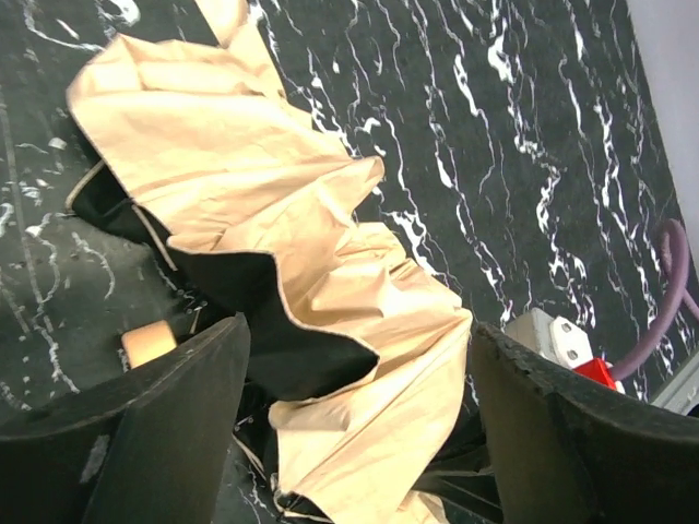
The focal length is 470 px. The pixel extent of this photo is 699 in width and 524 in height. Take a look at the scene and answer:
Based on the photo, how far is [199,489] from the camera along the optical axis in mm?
106

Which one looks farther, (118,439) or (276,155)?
(276,155)

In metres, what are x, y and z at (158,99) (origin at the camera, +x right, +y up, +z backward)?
(-0.098, 0.084, -0.246)

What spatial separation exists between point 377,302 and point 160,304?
0.142m

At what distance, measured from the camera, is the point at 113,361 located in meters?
0.272

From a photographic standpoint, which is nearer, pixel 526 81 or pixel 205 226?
pixel 205 226

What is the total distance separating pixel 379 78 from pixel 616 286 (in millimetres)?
349

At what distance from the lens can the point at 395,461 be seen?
280mm

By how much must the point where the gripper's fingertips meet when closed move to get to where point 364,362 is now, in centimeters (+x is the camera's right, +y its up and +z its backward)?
(0.5, -2.7, -6.7)

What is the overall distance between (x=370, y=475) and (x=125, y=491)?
0.224 metres

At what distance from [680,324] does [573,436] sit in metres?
0.627

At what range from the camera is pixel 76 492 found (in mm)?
62

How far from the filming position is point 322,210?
0.841 feet

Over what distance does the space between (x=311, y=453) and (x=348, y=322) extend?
60 millimetres

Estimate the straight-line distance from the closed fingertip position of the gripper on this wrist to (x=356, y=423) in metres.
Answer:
0.084

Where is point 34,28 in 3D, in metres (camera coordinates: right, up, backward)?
(-0.170, 0.126, -0.258)

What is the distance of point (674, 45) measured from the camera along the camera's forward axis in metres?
0.530

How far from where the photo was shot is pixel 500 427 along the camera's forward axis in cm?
11.2

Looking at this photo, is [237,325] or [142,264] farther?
[142,264]

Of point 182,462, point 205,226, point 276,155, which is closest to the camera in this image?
point 182,462

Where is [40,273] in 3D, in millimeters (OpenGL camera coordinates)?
(-166, -6, -257)

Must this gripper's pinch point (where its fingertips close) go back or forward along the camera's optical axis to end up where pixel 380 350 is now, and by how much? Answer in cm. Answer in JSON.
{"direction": "forward", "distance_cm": 8.2}

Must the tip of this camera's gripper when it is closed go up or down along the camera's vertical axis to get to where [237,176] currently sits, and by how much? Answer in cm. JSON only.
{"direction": "up", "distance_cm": 6.7}

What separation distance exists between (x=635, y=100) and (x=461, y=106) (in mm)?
273

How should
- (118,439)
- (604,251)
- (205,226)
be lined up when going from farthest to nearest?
(604,251) → (205,226) → (118,439)

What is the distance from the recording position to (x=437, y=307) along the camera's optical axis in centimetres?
24.4

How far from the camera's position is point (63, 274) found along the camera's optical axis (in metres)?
0.262
